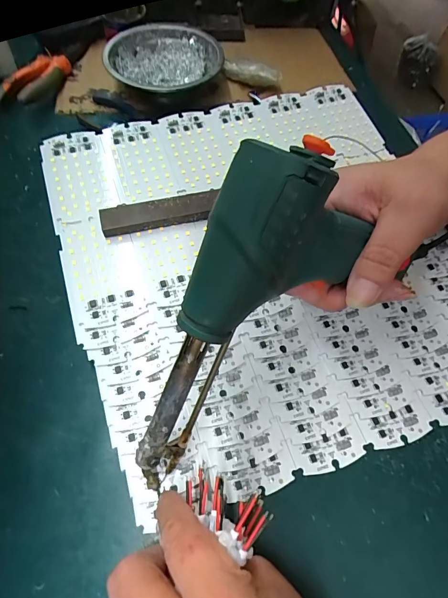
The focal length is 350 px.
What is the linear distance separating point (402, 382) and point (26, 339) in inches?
10.76

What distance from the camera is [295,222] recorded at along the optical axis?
0.14 meters

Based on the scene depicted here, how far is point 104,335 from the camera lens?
0.24 m

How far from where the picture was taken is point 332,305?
0.675ft

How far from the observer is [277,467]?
221 millimetres

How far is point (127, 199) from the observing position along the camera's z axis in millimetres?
283

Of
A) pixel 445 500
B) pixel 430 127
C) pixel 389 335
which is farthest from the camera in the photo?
pixel 430 127

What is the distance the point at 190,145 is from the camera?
1.016 feet

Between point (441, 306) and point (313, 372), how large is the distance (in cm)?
11.8

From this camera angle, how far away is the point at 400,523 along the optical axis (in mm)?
210

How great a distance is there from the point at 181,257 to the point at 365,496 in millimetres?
198

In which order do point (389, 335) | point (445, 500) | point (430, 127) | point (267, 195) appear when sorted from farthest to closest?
point (430, 127) → point (389, 335) → point (445, 500) → point (267, 195)

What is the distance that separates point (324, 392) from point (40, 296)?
224 mm

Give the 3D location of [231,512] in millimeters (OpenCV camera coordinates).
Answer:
(4, 126, 208)

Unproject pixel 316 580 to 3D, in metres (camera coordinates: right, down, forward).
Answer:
(0.051, 0.154, 0.195)

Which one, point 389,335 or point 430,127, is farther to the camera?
point 430,127

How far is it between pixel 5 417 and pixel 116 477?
8.5 centimetres

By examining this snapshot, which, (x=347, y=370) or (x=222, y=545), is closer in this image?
(x=222, y=545)

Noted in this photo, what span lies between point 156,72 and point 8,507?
1.424 feet

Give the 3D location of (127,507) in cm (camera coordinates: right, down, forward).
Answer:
(-5.7, 12.2, 20.8)

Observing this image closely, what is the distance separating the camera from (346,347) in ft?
0.83

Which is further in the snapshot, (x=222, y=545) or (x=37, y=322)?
(x=37, y=322)

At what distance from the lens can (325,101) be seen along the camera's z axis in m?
0.35
